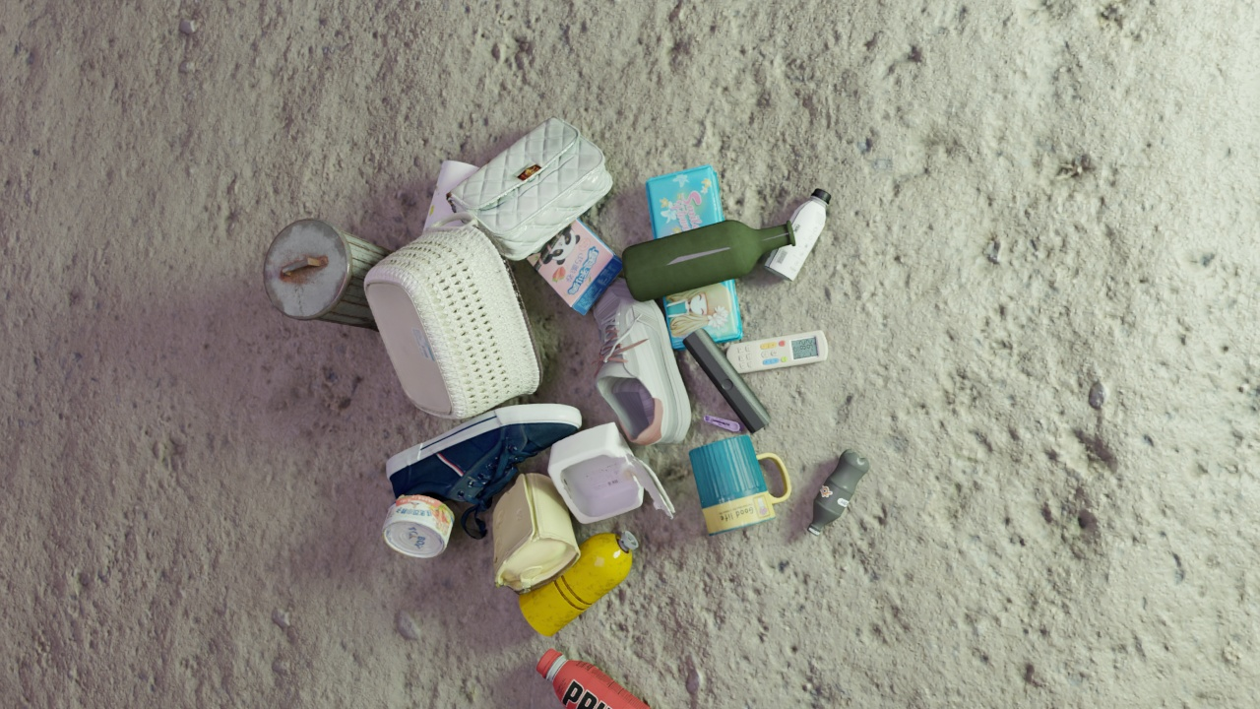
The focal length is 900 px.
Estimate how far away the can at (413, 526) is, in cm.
117.6
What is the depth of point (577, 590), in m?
1.114
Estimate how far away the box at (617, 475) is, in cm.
111.5
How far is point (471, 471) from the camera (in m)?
1.130
